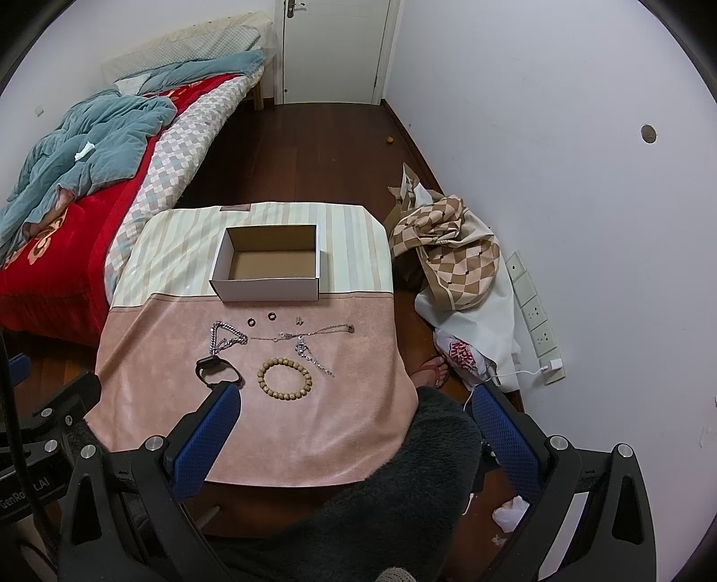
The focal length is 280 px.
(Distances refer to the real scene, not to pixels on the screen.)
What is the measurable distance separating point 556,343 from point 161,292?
0.999 metres

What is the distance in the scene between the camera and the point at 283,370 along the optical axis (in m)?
0.418

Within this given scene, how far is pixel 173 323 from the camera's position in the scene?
0.424 m

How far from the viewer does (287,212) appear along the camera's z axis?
0.583 metres

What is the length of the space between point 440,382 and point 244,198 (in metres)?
1.211

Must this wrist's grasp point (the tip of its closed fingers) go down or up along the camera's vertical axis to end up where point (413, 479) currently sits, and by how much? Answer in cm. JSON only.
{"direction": "down", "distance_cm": 18.5}

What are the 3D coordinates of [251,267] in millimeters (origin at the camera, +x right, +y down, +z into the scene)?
(-203, -70, 502)

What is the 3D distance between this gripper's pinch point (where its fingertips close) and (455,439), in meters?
0.290

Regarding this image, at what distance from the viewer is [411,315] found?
3.318ft

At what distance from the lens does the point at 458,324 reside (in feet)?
2.757

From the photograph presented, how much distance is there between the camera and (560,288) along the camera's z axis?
2.079 ft

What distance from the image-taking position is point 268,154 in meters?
1.450

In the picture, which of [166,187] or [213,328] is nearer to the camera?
[213,328]

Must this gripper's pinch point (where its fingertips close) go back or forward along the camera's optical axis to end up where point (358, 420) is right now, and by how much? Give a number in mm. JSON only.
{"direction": "forward", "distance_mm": 262}

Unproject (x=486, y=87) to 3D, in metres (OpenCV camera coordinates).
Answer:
(0.515, -0.859, 0.752)

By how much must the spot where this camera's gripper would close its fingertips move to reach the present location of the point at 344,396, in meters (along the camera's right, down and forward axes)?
(-0.020, 0.107, 0.280)

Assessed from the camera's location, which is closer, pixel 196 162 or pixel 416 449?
pixel 416 449

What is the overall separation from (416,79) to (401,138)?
1.580ft

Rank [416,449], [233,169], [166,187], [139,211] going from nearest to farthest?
[416,449]
[139,211]
[166,187]
[233,169]

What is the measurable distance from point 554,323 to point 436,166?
1.056 m

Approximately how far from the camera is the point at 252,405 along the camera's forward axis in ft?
1.258

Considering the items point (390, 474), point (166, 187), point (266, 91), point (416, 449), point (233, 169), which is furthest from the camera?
point (266, 91)

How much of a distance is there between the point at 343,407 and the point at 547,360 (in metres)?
0.668

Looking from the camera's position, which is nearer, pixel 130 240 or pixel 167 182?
pixel 130 240

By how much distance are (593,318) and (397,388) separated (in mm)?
555

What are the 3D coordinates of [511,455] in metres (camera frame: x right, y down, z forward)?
(0.053, 0.051, 0.073)

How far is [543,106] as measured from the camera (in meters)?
0.528
